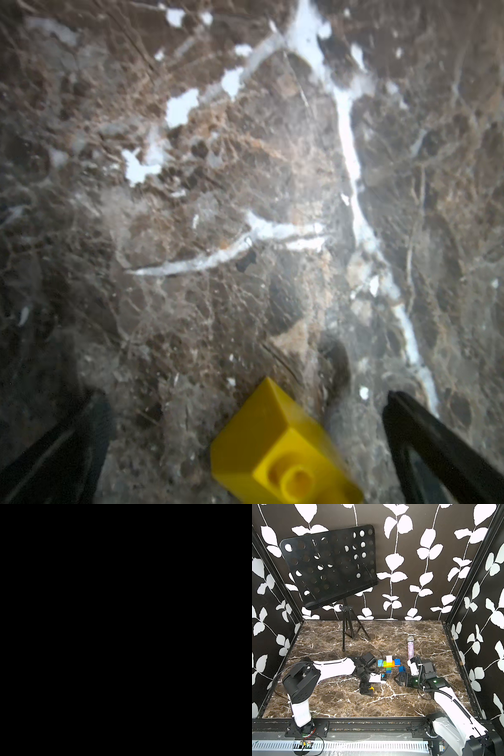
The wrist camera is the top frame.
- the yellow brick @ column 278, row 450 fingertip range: 2.0 centimetres
